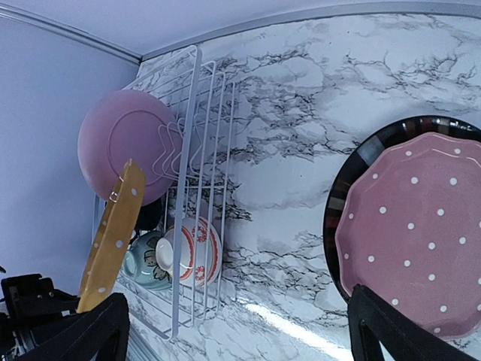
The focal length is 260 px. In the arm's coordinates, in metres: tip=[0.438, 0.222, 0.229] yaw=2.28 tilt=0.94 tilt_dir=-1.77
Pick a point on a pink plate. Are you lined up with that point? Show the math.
Pink plate: pixel (408, 235)
Going straight down, the gripper lands at: (356, 260)
Offset right in the picture ≈ 0.056 m
Offset up in the picture ≈ 0.022 m
Picture right, in the arm's axes = (cos(yaw), sin(yaw)) = (cos(2.28), sin(2.28)) = (-0.651, 0.759)
Picture up, in the arm's axes = (-sin(yaw), cos(yaw)) = (-0.759, -0.651)
Move = offset right × picture right + offset up × picture up = 0.056 × (-0.651, 0.759) + 0.022 × (-0.759, -0.651) = (-0.053, 0.028) m
Target = tip + move = (0.438, 0.222) + (-0.053, 0.028) = (0.385, 0.250) m
Length of the move = √((-0.053)² + 0.028²) = 0.060 m
Lined up (within 0.02 m)? 0.060 ≥ 0.02, so no
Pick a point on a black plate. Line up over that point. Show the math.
Black plate: pixel (404, 129)
Going straight down, the gripper lands at: (356, 260)
Offset right in the picture ≈ 0.066 m
Offset up in the picture ≈ 0.125 m
Picture right, in the arm's axes = (cos(yaw), sin(yaw)) = (cos(2.28), sin(2.28)) = (-0.651, 0.759)
Picture up, in the arm's axes = (-sin(yaw), cos(yaw)) = (-0.759, -0.651)
Move = offset right × picture right + offset up × picture up = 0.066 × (-0.651, 0.759) + 0.125 × (-0.759, -0.651) = (-0.138, -0.031) m
Target = tip + move = (0.438, 0.222) + (-0.138, -0.031) = (0.300, 0.191) m
Length of the move = √((-0.138)² + (-0.031)²) = 0.141 m
Lined up already (within 0.02 m)? 0.141 ≥ 0.02, so no
